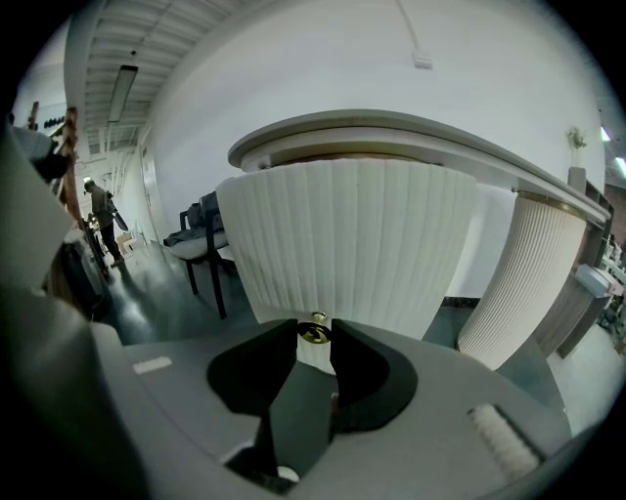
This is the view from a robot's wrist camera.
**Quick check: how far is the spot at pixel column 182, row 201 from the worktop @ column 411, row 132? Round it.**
approximately 195 cm

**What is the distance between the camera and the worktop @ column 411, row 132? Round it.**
approximately 11 cm

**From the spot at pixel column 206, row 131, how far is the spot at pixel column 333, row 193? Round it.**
approximately 140 cm

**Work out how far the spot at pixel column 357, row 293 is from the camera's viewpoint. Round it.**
approximately 11 cm

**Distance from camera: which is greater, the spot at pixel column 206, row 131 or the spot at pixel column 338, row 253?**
the spot at pixel column 206, row 131

